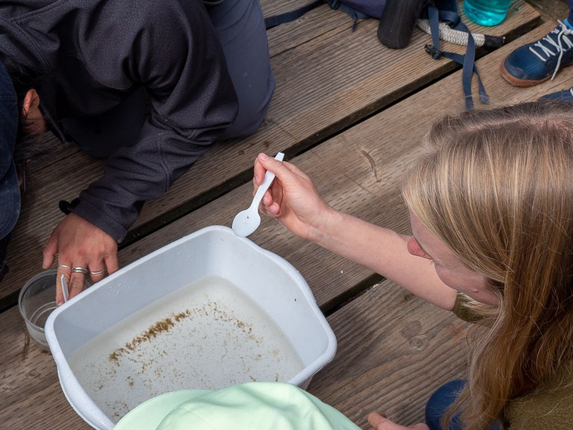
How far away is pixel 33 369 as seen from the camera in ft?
4.34

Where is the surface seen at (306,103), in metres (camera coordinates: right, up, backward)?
(0.04, 0.24, -1.72)

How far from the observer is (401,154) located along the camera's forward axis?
166 centimetres

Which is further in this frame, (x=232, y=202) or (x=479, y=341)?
(x=232, y=202)

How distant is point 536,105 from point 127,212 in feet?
2.41

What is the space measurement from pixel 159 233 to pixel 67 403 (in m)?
0.37

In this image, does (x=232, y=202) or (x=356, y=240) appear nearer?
(x=356, y=240)

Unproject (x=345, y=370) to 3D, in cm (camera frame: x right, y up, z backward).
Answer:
(10, -26, -137)

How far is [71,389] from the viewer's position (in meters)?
1.15

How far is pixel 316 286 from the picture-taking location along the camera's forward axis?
1462mm

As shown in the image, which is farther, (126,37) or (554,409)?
(126,37)

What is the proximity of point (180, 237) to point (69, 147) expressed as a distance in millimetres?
311

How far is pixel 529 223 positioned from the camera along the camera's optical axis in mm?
835

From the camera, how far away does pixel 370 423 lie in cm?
126

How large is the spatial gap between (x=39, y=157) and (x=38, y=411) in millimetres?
534

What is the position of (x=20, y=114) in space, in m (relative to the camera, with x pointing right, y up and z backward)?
(-0.40, 0.15, -1.16)

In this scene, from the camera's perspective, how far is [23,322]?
1376 mm

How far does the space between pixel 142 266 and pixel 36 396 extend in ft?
0.90

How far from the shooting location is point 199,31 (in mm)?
1238

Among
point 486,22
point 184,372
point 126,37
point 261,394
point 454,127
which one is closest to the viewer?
point 261,394

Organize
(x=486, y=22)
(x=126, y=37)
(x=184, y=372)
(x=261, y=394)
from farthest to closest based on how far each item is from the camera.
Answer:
(x=486, y=22)
(x=184, y=372)
(x=126, y=37)
(x=261, y=394)

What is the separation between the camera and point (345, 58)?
1806 mm

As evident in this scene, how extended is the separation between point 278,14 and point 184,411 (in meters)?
1.29
